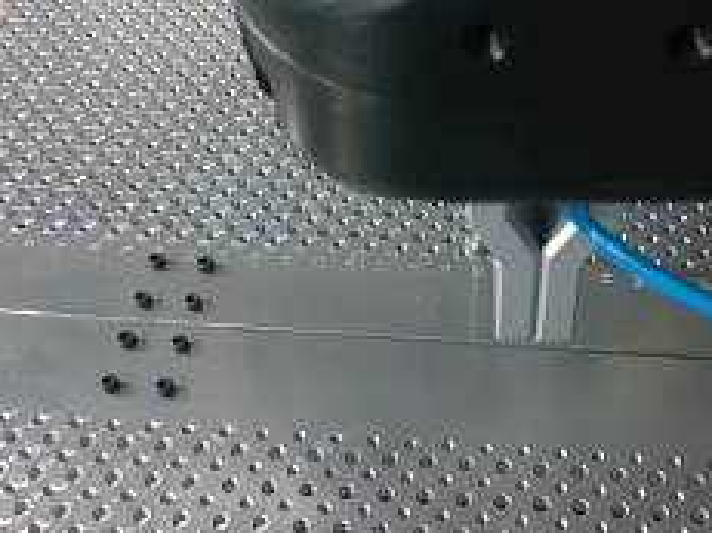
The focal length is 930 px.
| the point at [103, 177] z-depth | 64.9 cm |
| spatial distance the point at [63, 112] to the point at [124, 192] | 9.9 cm |
| shallower of the point at [124, 192] and the point at [81, 509] | the point at [81, 509] |
